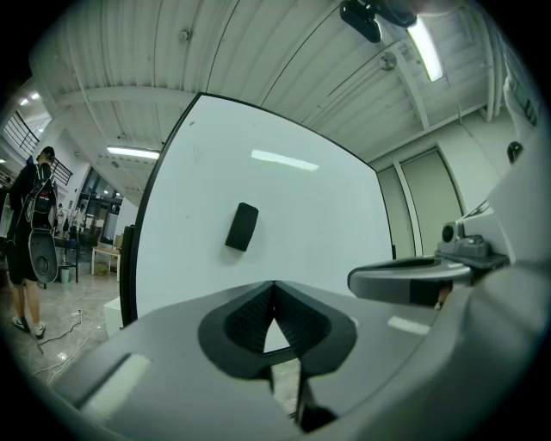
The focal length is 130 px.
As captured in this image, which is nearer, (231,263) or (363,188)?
(231,263)

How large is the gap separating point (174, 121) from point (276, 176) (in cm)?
199.4

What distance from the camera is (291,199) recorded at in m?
0.374

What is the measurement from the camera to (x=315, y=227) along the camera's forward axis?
0.390m

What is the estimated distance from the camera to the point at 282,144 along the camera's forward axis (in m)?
0.414

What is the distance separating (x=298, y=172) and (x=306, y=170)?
0.140 ft

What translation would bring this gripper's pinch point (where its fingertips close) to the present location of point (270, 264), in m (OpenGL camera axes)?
(-0.019, -0.057, -0.195)

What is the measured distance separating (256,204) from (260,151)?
17.6cm

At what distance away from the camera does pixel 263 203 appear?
0.332 m

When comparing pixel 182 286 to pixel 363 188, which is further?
pixel 363 188

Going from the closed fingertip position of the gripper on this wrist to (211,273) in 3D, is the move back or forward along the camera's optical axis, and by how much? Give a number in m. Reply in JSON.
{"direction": "forward", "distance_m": 0.134}

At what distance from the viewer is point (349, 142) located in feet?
5.379

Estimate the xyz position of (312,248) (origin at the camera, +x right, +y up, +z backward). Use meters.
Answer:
(0.111, -0.086, -0.369)

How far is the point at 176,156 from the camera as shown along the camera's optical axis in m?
0.259

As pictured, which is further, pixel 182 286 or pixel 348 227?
pixel 348 227

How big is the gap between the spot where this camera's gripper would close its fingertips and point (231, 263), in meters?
0.193

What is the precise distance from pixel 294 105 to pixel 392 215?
2111 mm

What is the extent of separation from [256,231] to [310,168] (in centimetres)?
30.5

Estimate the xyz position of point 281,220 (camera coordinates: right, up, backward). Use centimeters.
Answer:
(1.8, -0.2, -34.6)

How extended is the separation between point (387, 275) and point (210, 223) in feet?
0.978

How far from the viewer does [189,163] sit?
272 mm

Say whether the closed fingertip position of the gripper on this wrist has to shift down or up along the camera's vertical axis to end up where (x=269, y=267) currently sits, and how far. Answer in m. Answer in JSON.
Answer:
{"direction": "down", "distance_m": 0.063}

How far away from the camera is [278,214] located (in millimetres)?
345

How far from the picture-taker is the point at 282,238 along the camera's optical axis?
1.098 feet

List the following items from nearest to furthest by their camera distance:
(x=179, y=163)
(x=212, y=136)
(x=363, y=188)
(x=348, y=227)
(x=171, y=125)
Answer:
(x=179, y=163) → (x=212, y=136) → (x=348, y=227) → (x=363, y=188) → (x=171, y=125)

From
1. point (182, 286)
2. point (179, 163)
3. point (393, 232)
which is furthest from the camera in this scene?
point (393, 232)

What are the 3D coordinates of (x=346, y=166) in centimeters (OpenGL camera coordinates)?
(34.6, 25.7, -56.1)
